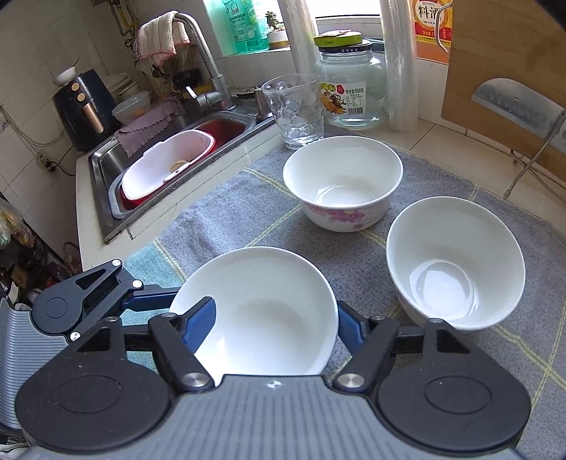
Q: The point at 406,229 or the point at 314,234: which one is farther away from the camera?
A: the point at 314,234
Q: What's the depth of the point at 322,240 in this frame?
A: ~24.6 centimetres
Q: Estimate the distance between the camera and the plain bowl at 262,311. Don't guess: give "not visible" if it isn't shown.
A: ~16.5 centimetres
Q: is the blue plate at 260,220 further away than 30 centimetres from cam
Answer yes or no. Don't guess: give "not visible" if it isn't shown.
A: not visible
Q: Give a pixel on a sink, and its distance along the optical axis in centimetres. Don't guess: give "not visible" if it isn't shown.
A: 170,159, 56.3 centimetres
